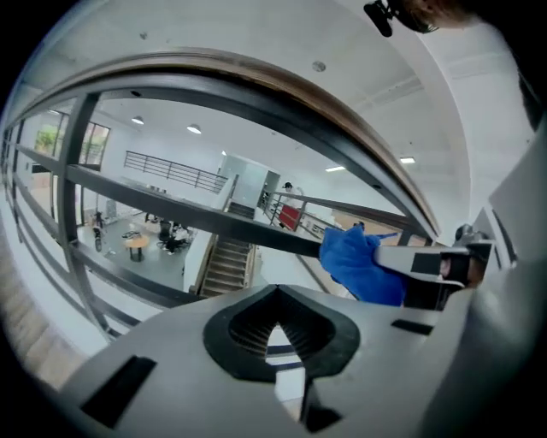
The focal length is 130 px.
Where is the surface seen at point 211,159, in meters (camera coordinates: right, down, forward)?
(-3.253, -3.052, 5.795)

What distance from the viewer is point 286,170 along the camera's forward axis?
6.298m

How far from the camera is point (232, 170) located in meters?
7.148

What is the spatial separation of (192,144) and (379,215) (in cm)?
742.4

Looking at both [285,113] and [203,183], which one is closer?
[285,113]

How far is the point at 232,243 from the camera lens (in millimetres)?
4569

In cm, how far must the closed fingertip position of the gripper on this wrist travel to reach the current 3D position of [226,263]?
444.7

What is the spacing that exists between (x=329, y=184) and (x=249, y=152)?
181.48 inches

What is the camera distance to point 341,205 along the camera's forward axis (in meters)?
1.129

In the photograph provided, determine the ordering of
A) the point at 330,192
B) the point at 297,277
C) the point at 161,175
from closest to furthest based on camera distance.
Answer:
the point at 297,277 < the point at 161,175 < the point at 330,192

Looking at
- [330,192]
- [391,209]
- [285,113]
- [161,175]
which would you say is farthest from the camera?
[330,192]

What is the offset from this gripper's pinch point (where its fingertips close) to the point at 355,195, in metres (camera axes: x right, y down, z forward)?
(3.671, -1.159, 5.183)

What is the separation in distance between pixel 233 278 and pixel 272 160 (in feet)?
17.824

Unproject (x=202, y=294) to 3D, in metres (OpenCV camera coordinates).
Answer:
(-2.076, 2.152, 3.087)

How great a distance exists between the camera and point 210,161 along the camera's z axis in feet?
19.088

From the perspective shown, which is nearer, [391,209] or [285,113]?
[285,113]

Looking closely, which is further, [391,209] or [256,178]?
[256,178]

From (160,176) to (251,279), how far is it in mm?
6359

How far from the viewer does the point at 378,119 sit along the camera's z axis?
2054 millimetres

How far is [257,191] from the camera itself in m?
7.713

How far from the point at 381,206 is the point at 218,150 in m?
7.585

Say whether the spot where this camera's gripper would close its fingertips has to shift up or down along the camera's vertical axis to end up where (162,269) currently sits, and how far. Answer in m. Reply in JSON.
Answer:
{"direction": "down", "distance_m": 1.772}

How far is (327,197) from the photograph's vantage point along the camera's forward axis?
277.30 inches

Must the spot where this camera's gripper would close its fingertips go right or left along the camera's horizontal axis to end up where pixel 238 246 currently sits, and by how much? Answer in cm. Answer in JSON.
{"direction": "left", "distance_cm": 136.3}

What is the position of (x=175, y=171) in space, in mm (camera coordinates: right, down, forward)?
(-4740, -2282, 4994)

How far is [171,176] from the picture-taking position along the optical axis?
5.032 metres

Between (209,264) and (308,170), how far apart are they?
20.133ft
